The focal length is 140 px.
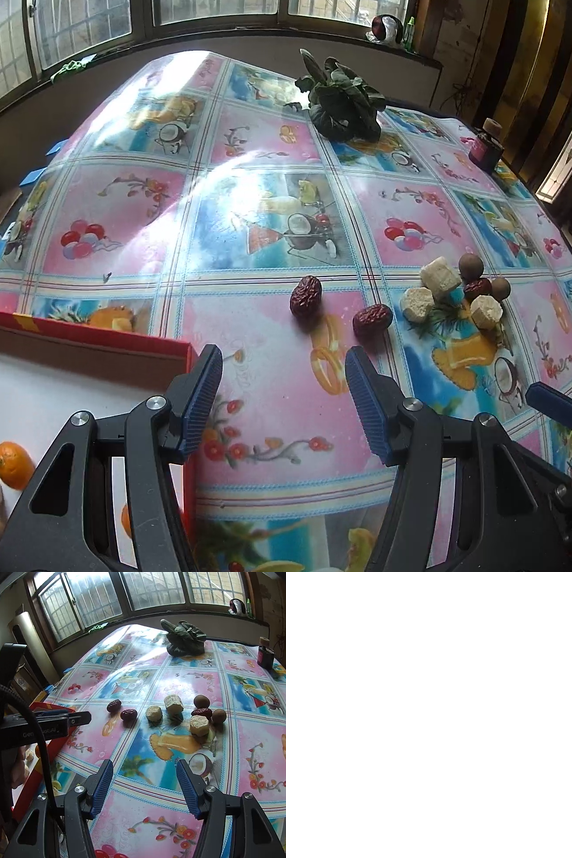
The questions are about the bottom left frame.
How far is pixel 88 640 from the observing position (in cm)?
133.8

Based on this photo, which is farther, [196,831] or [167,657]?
[167,657]

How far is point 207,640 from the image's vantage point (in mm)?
462

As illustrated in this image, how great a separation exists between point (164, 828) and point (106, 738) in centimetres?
15.6

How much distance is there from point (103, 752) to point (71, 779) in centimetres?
6.9

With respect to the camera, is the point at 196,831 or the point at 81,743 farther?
the point at 81,743

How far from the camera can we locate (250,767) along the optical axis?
0.12 metres

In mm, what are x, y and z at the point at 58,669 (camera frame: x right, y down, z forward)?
(-1315, -747, 1747)

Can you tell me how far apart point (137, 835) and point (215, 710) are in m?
0.19

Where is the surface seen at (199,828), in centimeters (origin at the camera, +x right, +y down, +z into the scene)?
(5.8, 11.4, 9.2)

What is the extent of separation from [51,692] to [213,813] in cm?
51.0

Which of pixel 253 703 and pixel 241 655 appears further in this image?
pixel 241 655

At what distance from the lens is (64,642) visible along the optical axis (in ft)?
5.10

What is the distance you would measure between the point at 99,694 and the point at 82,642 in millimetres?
1499

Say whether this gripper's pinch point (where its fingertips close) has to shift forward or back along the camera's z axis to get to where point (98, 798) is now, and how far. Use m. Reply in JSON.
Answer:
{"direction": "back", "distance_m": 0.060}

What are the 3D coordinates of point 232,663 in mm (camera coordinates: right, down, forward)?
(249, -152, 300)

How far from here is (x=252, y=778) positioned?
0.11m

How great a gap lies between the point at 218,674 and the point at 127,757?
263 millimetres

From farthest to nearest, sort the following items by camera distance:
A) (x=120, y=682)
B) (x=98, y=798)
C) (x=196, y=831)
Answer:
(x=120, y=682), (x=196, y=831), (x=98, y=798)

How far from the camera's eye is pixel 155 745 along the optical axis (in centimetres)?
18.2

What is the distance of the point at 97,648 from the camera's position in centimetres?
46.2

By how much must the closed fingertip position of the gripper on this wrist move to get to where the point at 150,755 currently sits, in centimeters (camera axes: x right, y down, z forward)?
(0.9, 0.4, 4.7)

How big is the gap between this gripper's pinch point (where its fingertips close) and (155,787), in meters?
0.04

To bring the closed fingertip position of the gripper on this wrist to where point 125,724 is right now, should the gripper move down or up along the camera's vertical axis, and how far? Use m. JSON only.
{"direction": "up", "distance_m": 0.034}

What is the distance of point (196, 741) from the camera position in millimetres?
170

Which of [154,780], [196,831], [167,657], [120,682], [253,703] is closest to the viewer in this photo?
[196,831]

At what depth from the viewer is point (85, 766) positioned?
0.593 feet
